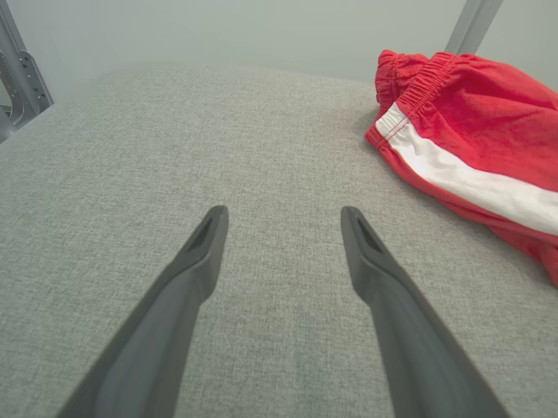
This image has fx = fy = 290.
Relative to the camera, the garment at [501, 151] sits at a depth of 18.5 centimetres.
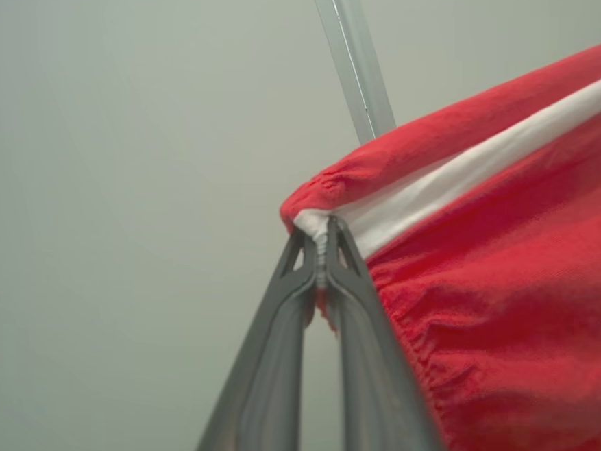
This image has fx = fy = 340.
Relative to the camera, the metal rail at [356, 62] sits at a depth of 51.2 centimetres.
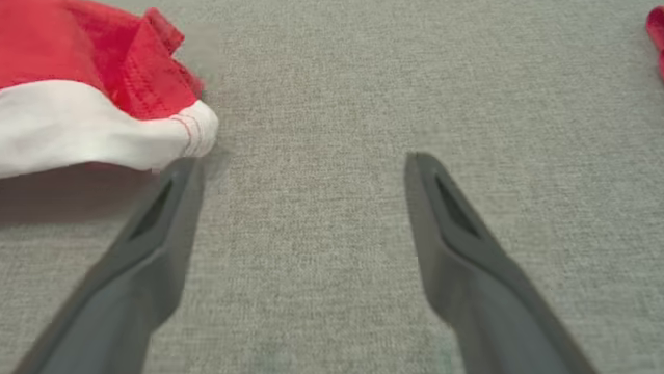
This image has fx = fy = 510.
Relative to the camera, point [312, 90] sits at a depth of 23.0 centimetres.
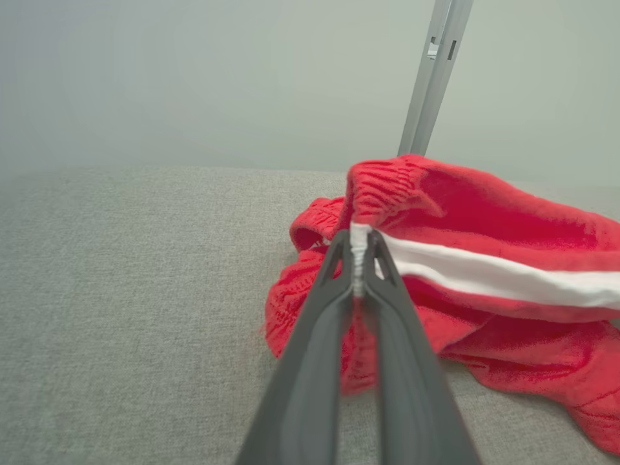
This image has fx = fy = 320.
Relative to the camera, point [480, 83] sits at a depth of 61.5 centimetres.
